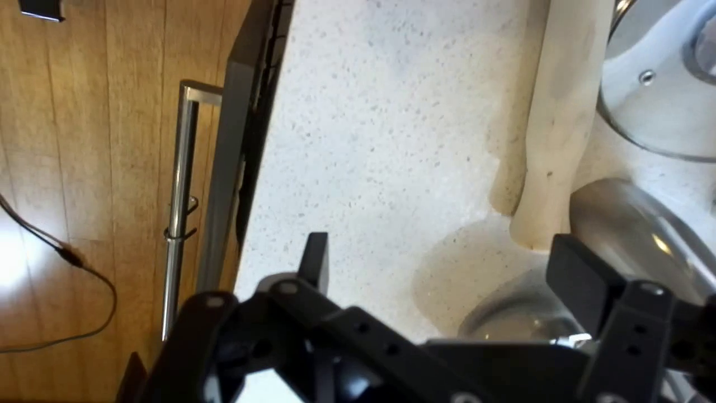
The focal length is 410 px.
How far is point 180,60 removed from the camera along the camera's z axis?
115.1 cm

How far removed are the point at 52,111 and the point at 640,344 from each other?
148.7cm

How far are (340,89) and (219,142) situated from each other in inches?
4.55

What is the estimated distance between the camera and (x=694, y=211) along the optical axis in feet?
1.231

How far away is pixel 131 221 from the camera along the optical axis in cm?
145.4

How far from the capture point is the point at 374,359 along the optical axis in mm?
82

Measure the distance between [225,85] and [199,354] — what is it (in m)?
0.247

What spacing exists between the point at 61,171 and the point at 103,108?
0.928 ft

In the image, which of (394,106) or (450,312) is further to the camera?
(450,312)

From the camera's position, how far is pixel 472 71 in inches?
10.50

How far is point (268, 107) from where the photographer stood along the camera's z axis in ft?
0.954

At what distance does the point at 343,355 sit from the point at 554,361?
1.81 inches

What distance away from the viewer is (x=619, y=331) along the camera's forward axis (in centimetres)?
9.1

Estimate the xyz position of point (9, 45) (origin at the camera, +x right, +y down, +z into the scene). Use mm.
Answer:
(-918, -412, 1074)

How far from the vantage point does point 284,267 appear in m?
0.346

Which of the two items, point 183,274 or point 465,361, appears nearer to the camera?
point 465,361

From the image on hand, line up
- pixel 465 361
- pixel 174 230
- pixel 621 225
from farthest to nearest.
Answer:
pixel 174 230 > pixel 621 225 > pixel 465 361

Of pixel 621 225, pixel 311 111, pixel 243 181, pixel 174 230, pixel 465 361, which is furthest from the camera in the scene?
pixel 174 230

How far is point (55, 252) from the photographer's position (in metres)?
1.493

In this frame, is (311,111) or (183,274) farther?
(183,274)

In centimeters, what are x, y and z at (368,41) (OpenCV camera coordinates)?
(0.4, -9.7, 24.6)

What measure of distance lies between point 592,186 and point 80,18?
49.23 inches

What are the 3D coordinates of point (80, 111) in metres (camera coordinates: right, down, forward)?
(-0.819, -0.269, 1.201)
